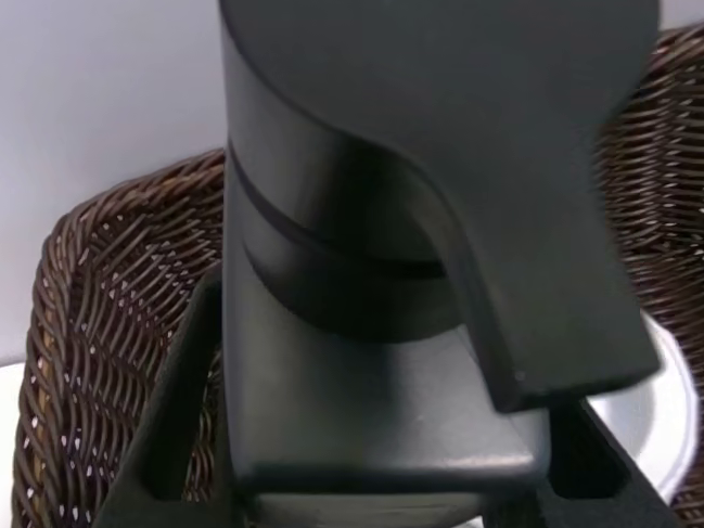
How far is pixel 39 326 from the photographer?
0.796 feet

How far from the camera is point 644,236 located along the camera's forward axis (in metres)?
0.319

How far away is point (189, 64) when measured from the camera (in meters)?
0.250

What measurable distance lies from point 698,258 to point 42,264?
27.0 centimetres

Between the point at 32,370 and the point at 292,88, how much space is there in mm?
213

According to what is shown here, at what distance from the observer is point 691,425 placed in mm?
239

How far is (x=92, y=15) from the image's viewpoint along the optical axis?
9.00 inches

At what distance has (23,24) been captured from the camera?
226 millimetres

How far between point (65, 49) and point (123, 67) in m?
0.020

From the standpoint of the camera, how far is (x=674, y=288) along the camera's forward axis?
0.310 metres

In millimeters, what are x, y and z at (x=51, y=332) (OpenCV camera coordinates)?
(-107, 24, 239)

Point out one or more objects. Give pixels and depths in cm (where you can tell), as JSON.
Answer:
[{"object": "dark green square bottle", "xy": [359, 391]}, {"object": "white roll", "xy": [658, 408], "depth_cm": 24.5}]

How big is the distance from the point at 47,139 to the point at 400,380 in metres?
0.230

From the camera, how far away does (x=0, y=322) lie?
1.140 ft

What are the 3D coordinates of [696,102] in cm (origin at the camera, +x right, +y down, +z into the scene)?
(12.7, -5.9, 27.4)
